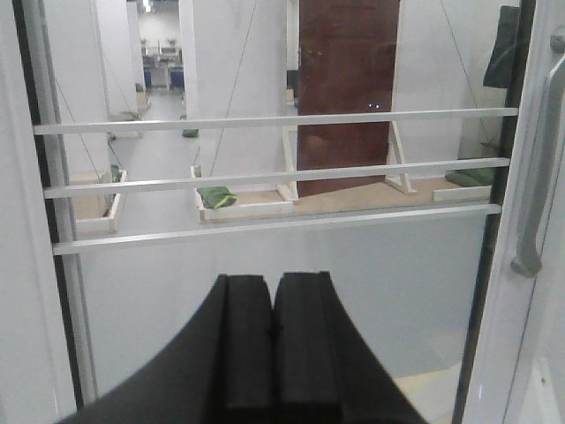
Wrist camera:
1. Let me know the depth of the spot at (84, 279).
52.6cm
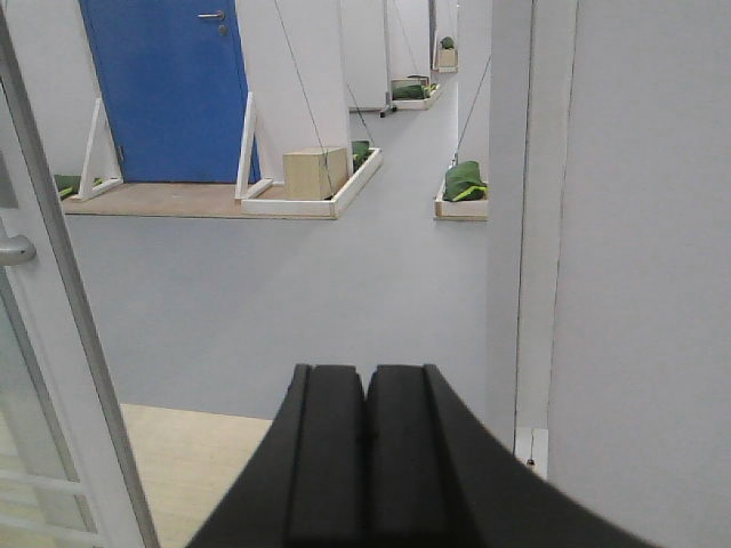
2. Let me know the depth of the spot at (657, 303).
51.2cm
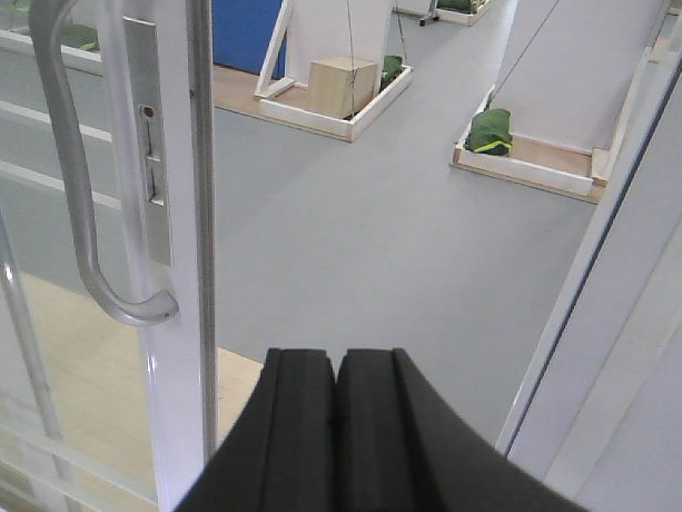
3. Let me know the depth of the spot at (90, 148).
49.4cm
